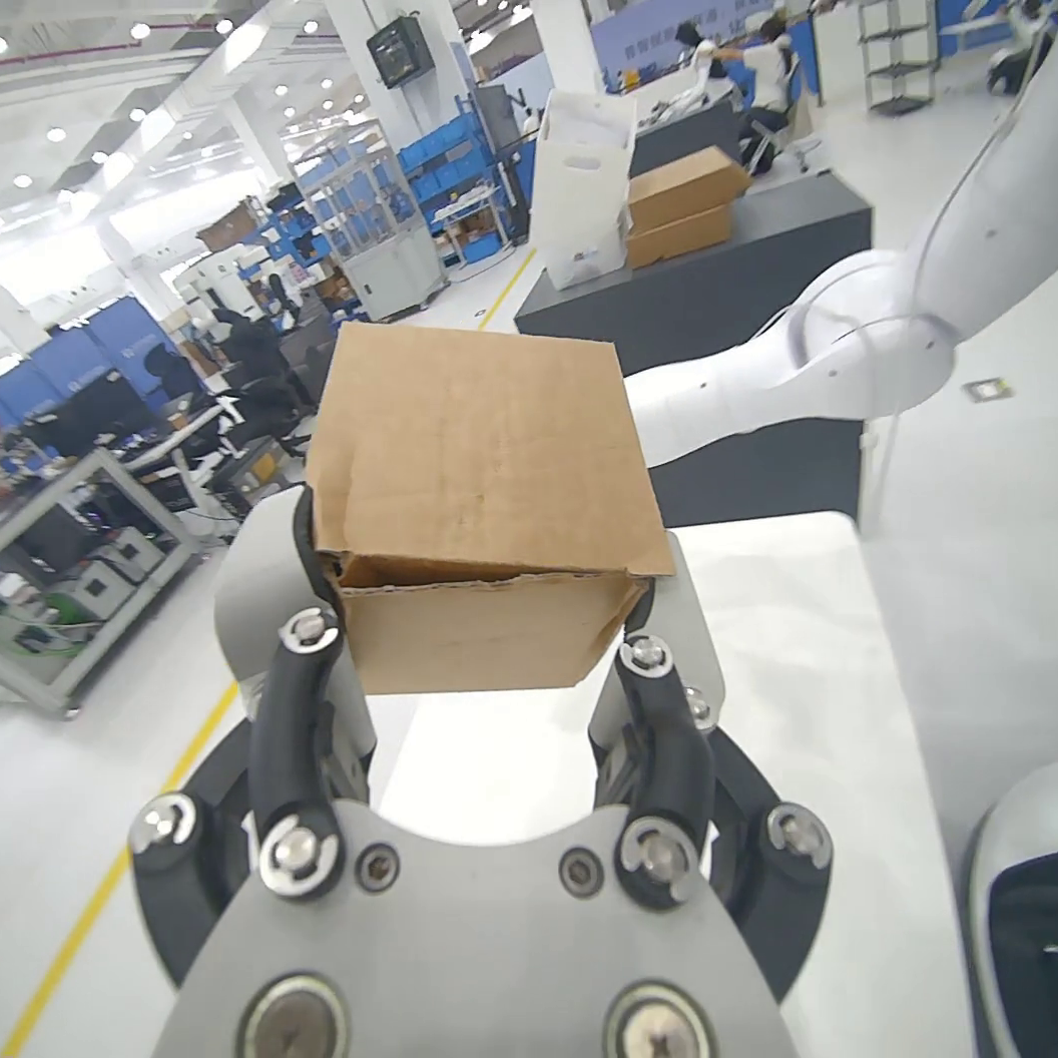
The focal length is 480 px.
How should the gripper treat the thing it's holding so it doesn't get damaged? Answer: Squeeze gently to avoid crushing it
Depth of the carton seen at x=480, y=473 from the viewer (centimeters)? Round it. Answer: About 11 centimetres.
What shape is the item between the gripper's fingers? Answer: It is a boxy, roughly cube-like shape with flat sides.
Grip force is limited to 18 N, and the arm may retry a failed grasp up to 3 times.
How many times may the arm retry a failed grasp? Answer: up to 3 times
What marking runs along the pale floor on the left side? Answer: a yellow line
